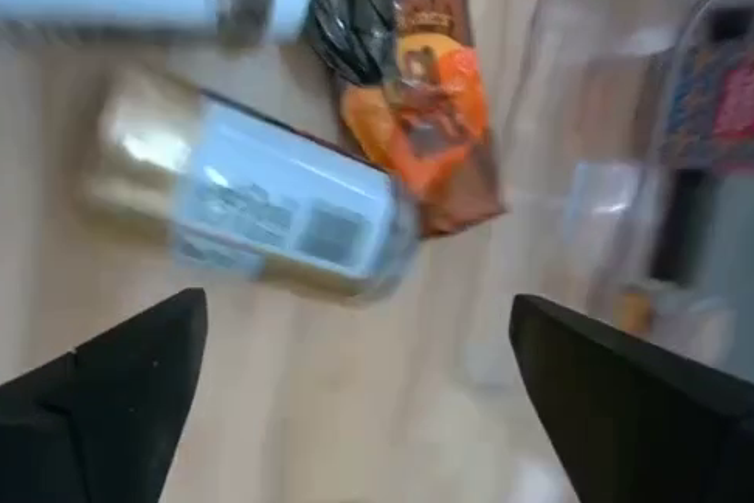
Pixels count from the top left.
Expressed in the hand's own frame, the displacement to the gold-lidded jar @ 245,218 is 3.3 cm to the left, 0.3 cm up and 5.4 cm forward.
